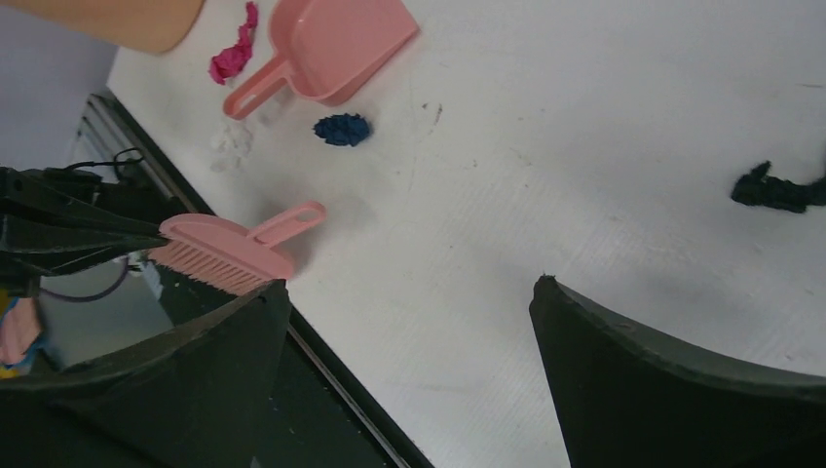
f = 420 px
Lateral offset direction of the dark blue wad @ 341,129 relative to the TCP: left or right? left
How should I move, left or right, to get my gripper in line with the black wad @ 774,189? right
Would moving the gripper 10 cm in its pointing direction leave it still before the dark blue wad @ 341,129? Yes.
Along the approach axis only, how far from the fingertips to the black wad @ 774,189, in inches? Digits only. 3.0
